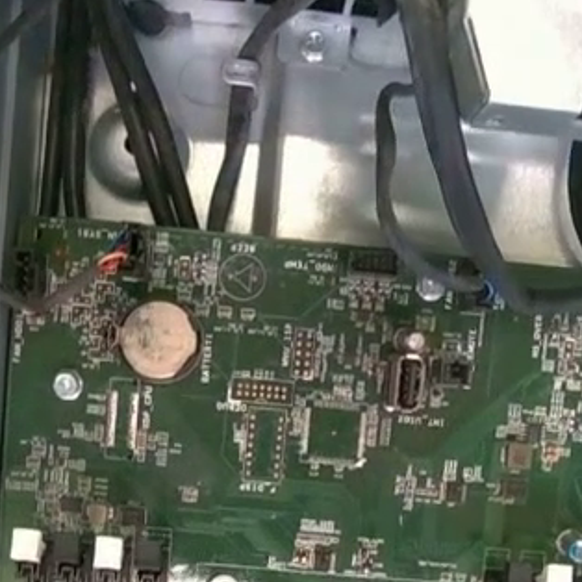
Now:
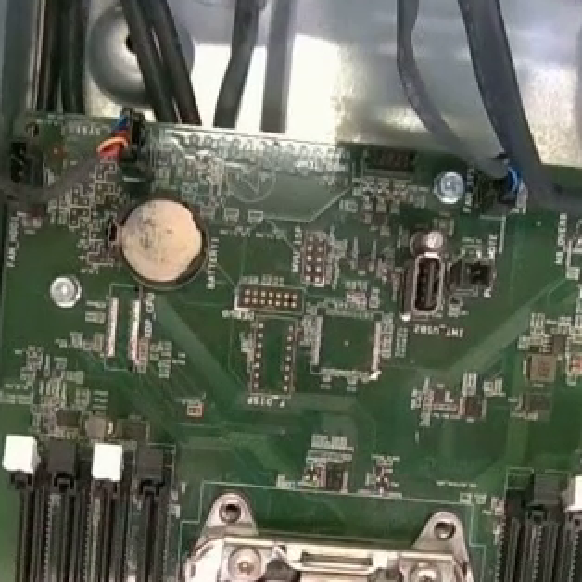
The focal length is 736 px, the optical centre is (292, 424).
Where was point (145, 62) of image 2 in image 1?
[143, 163]
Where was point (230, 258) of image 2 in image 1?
[224, 353]
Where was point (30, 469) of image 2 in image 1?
[36, 559]
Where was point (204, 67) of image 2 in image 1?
[199, 165]
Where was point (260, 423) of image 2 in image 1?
[252, 508]
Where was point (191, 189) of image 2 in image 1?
[187, 289]
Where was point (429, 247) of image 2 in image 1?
[411, 348]
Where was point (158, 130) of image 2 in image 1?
[155, 234]
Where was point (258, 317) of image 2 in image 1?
[250, 409]
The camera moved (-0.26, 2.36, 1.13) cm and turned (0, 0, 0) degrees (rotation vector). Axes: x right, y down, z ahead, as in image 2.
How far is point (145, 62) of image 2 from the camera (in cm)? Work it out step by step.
Match in image 1: (143, 163)
Lens distortion: small
Corrected for the turn = (143, 163) rotated by (0, 0, 0) degrees = (143, 163)
Parallax in y = 163 − 62 = 101 px
Pixels from centre = 163 − 424 = -261 px
Depth = (focal length × move down − pixels from centre × move ahead) / parallax = (736 × 2.36 − (-261) × 1.13) / 101 = (1736.96 − (-294.93)) / 101 = 2031.89 / 101 = 20.1 cm
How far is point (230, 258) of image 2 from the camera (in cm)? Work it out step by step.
Match in image 1: (224, 353)
Lens distortion: small
Corrected for the turn = (224, 353) rotated by (0, 0, 0) degrees = (224, 353)
Parallax in y = 353 − 258 = 95 px
Pixels from centre = 353 − 424 = -71 px
Depth = (focal length × move down − pixels from centre × move ahead) / parallax = (736 × 2.36 − (-71) × 1.13) / 95 = (1736.96 − (-80.23)) / 95 = 1817.19 / 95 = 19.1 cm
